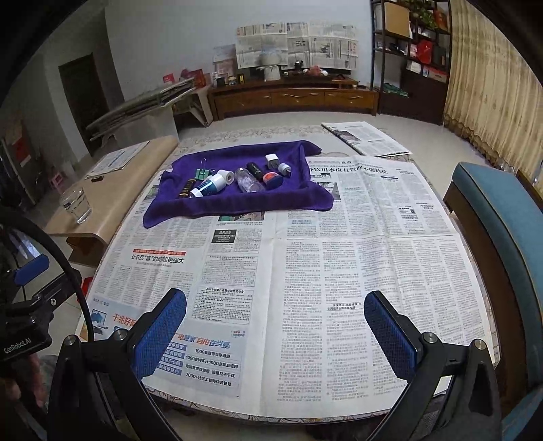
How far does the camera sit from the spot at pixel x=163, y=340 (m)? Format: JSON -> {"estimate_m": 0.076}
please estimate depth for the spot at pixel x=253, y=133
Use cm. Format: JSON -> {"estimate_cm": 65.8}
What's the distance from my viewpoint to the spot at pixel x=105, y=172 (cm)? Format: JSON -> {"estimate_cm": 54.2}
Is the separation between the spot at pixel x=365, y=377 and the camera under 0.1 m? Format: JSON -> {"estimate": false}
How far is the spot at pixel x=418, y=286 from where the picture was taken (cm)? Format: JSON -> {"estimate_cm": 26.0}
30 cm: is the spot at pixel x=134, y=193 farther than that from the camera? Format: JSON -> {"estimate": true}
